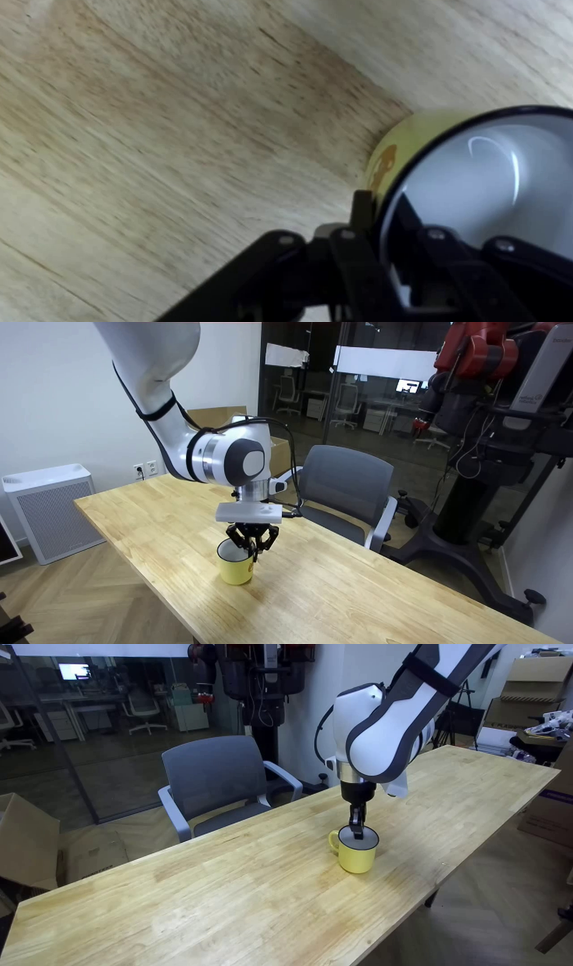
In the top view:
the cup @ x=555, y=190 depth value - 184 mm
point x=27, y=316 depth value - 262 mm
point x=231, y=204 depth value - 234 mm
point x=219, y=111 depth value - 226 mm
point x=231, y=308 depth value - 95 mm
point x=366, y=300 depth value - 90 mm
